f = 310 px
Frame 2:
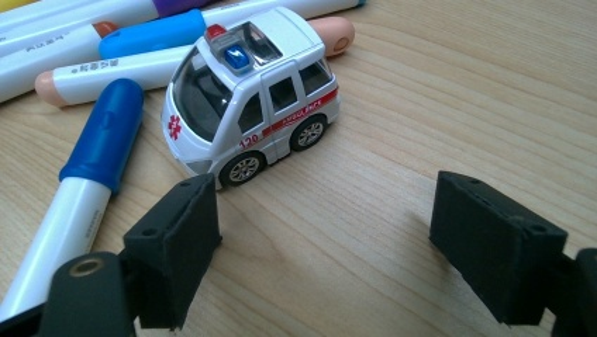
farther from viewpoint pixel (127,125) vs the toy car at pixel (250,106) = pixel (127,125)
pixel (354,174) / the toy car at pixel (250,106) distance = 2 in
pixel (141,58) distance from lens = 5 in
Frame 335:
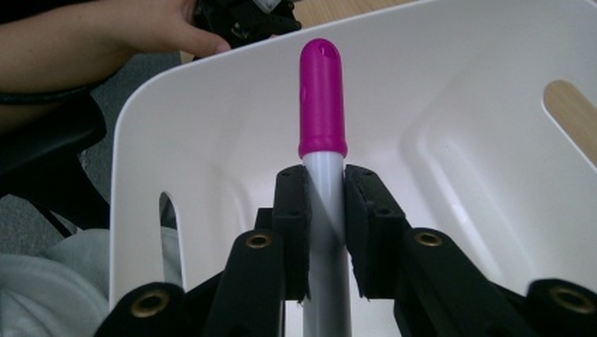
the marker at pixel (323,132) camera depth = 4 in
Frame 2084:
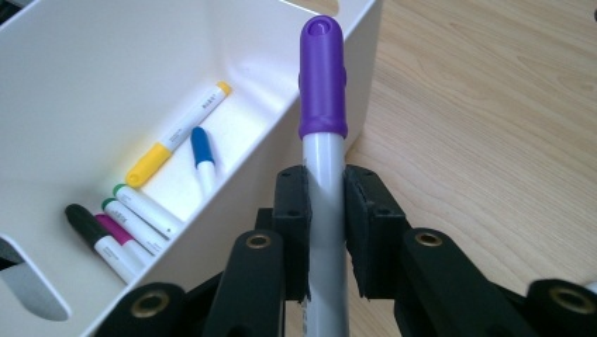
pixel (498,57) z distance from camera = 12 in
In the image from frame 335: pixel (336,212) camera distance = 4 in
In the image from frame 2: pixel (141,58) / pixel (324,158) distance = 3 in
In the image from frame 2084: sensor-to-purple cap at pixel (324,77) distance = 4 in
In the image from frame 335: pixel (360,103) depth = 9 in
